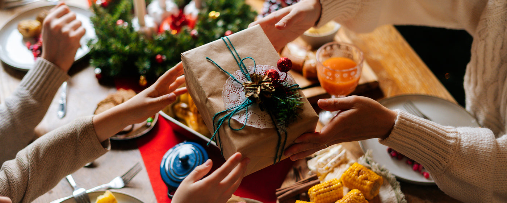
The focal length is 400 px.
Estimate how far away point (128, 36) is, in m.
0.83
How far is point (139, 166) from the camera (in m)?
0.69
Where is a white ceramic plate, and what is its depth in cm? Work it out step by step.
Pixel: (434, 114)
Endpoints: (381, 164), (451, 102)
Apparent span = sqrt((451 - 381)^2 + (164 - 102)^2) = 94 px
Physical span ≈ 17.2 cm
Depth = focal length * physical span / apparent span = 400 * 17.2 / 94 = 73.2 cm
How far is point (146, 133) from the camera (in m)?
0.74
